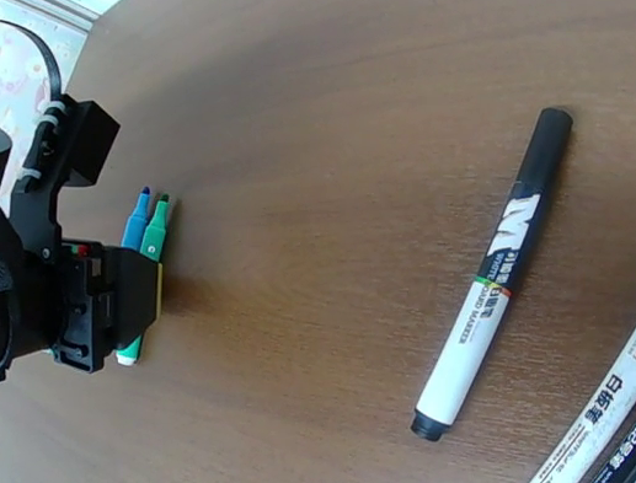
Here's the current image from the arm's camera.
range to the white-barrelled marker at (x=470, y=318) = 18.9 cm
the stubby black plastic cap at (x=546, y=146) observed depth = 19.2 cm
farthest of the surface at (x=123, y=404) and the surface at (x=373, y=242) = The surface at (x=123, y=404)
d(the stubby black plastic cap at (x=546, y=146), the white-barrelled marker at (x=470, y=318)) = 7.7 cm
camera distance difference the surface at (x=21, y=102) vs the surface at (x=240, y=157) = 33.0 cm
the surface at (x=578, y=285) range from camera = 18.0 cm
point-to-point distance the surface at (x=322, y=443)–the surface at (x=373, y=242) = 9.7 cm
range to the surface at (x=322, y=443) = 23.0 cm
